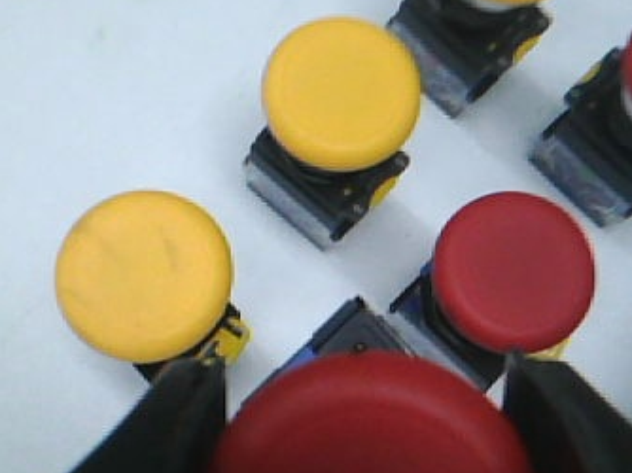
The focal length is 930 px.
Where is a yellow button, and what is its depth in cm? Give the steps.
Location: (341, 80)
Endpoints: (263, 94), (419, 94)
Apparent size = 419 − 263 = 156 px
Real size ≈ 3.7 cm
Distance = focal length × real size ÷ apparent size = 930 × 3.7 ÷ 156 = 22.1 cm
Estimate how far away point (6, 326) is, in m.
0.27
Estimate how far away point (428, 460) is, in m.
0.10
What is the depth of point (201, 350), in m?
0.24
